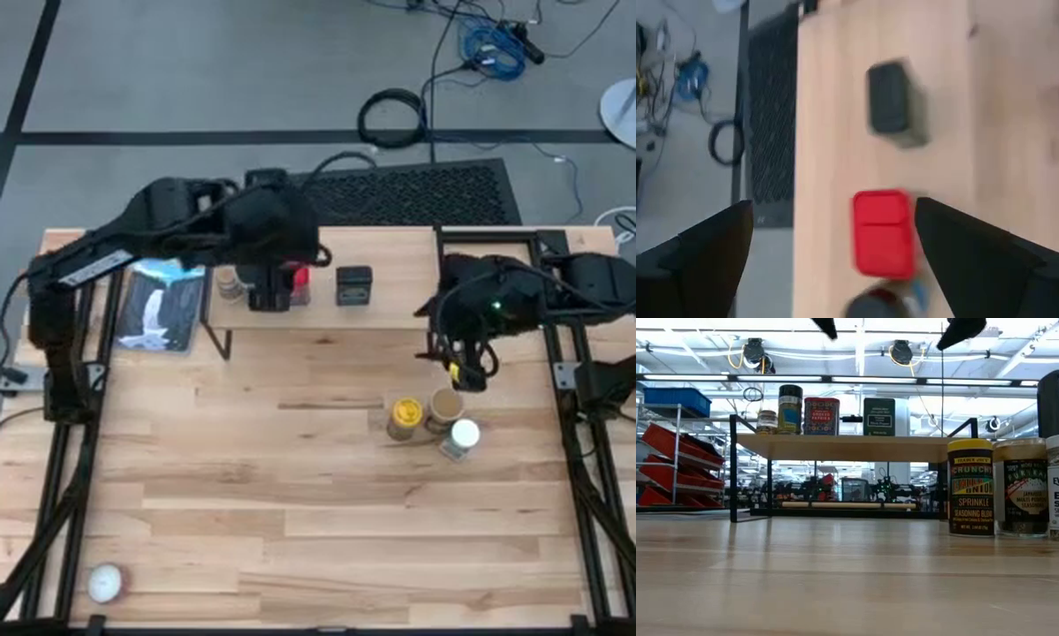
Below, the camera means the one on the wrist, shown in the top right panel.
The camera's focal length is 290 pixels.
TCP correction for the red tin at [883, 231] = right 4.2 cm, down 6.6 cm
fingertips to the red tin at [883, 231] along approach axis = 8.6 cm
